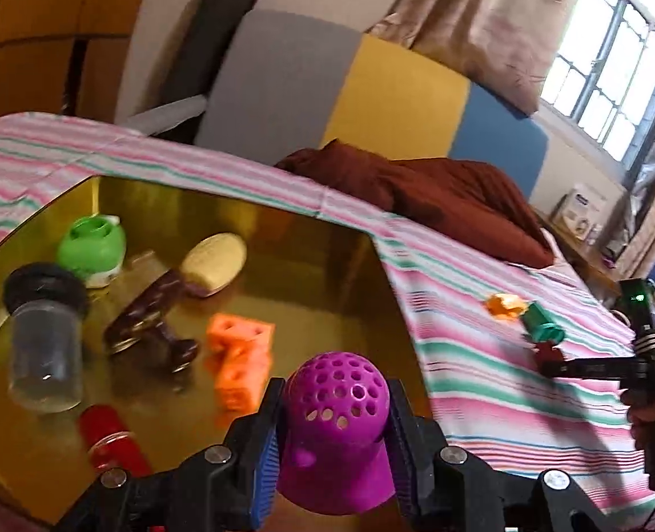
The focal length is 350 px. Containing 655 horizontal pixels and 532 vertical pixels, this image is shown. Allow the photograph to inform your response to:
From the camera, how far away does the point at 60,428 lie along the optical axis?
0.444 feet

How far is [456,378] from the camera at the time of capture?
27.6 cm

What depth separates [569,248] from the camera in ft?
3.535

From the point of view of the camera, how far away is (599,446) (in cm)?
26.0

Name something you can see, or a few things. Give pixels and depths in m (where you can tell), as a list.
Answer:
- green cap (92,244): 0.207 m
- gold tray (342,261): 0.340 m
- orange block (240,353): 0.206 m
- clear jar (47,347)

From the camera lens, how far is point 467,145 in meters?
1.036

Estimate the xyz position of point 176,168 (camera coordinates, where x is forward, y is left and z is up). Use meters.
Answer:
(0.443, 0.208, 0.138)

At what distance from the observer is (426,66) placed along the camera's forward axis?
3.178 ft

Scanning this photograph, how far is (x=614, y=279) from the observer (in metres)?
1.037

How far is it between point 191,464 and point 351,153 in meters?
0.541

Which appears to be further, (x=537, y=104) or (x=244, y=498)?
(x=537, y=104)

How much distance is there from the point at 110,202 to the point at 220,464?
12.00 inches

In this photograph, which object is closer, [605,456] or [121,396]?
[121,396]

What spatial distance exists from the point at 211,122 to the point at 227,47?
11.24 inches

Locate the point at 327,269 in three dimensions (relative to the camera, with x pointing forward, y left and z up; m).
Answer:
(0.345, 0.000, -0.004)

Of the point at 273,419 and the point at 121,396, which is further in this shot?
the point at 121,396

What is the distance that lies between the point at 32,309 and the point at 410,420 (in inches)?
7.08

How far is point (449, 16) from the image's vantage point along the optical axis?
0.921 metres
